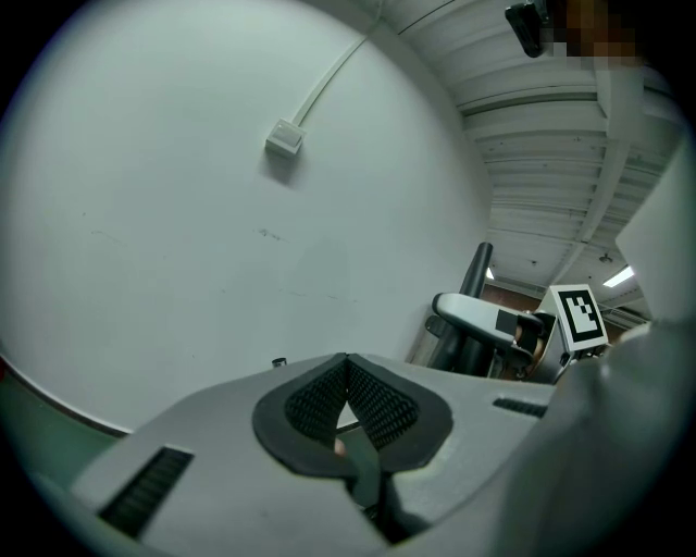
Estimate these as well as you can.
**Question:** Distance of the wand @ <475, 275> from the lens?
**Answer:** 6.6 inches.

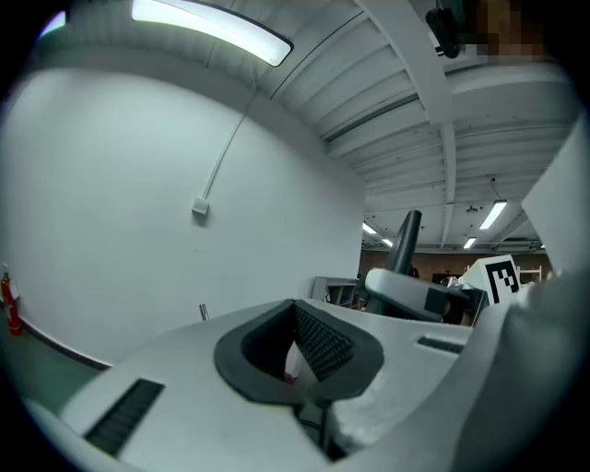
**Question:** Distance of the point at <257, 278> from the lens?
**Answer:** 39.1 inches.

